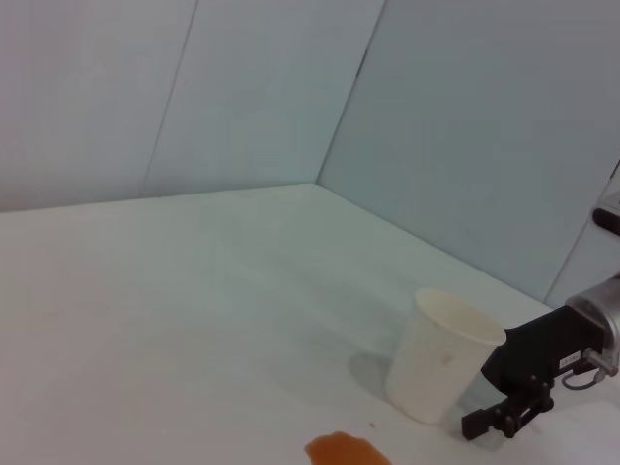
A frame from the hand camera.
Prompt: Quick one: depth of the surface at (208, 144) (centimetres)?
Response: 71.1cm

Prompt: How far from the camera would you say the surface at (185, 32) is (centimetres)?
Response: 59.7cm

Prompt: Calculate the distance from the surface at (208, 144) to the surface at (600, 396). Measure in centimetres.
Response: 51.3cm

